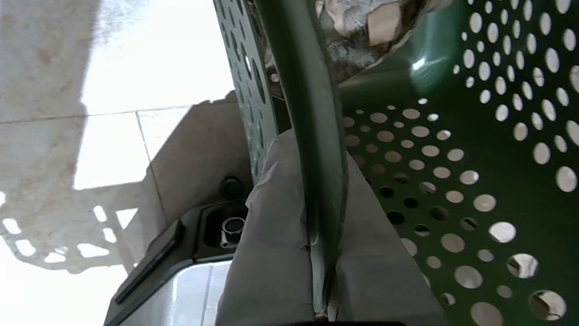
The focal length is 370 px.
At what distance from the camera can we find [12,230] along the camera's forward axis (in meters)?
0.58

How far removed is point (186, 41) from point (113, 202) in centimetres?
29.4

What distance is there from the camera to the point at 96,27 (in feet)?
1.50

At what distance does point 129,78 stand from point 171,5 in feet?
0.38

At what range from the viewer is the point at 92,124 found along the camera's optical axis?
0.52 metres

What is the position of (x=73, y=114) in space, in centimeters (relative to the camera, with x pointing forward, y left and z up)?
(50.7, 31.0, 7.0)

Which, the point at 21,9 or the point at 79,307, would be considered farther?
the point at 79,307

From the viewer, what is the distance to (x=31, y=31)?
17.48 inches

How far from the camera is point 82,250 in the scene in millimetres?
625

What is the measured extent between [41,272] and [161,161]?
32.0cm

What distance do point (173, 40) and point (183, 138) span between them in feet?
0.48

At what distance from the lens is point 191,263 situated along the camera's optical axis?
0.33 m

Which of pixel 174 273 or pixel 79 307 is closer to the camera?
pixel 174 273

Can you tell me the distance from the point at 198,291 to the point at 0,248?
0.47 metres

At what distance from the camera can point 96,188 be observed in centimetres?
57.2

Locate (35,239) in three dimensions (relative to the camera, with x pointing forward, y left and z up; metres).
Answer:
(0.596, 0.432, -0.130)

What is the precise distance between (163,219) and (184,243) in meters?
0.30

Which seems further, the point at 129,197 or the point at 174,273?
the point at 129,197

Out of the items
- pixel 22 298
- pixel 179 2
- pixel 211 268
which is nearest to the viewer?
pixel 211 268

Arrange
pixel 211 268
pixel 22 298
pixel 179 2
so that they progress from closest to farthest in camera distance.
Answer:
pixel 211 268, pixel 179 2, pixel 22 298

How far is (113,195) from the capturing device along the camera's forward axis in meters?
0.58

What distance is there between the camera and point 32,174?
0.54 meters

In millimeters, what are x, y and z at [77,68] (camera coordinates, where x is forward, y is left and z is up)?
(478, 286, 128)
